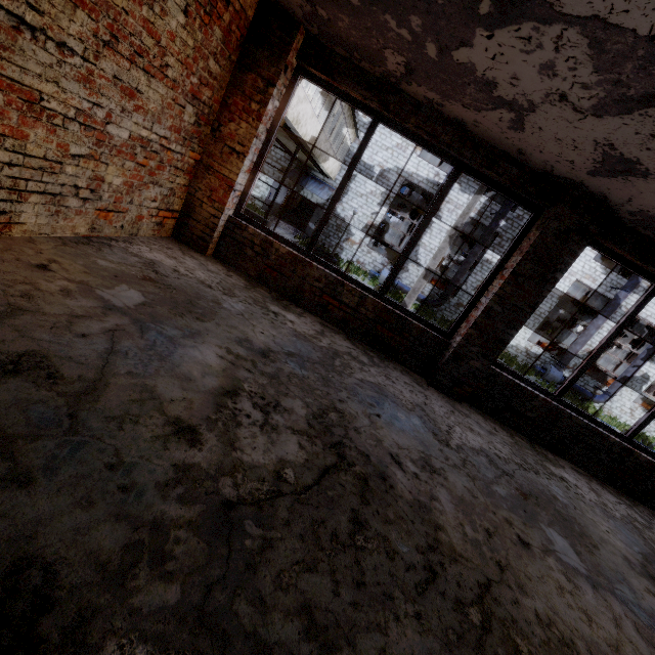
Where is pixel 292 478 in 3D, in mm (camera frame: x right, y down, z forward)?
(-219, 938, 2035)

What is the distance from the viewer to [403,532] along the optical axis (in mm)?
2115

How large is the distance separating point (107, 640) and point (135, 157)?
403 centimetres

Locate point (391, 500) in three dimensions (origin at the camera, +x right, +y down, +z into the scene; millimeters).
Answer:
(453, 1228, 2318)

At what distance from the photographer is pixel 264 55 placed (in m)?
4.15

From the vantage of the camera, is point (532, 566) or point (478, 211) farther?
point (478, 211)

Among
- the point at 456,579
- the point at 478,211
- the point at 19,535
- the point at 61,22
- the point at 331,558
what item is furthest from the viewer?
the point at 478,211

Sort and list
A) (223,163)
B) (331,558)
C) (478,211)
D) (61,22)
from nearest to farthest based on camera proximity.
1. (331,558)
2. (61,22)
3. (223,163)
4. (478,211)

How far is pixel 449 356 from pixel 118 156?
4.76 m

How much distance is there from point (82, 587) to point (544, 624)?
257cm

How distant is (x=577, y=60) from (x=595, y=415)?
24.6 metres

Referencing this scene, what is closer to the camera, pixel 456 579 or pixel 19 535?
pixel 19 535

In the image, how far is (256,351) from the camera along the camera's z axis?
3207 mm

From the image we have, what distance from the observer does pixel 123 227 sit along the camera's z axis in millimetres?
3941

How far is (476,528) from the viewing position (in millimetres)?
2537

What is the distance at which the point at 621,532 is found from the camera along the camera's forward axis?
3.89 meters

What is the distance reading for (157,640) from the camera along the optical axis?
111 cm

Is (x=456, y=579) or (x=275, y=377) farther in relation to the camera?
(x=275, y=377)

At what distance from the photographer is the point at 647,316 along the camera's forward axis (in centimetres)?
2231

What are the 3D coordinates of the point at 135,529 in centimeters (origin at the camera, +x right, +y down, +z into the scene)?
(-80, 84, 137)

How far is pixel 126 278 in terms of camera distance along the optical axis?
10.3ft

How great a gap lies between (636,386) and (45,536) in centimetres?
3252

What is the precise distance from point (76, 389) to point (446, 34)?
385 cm
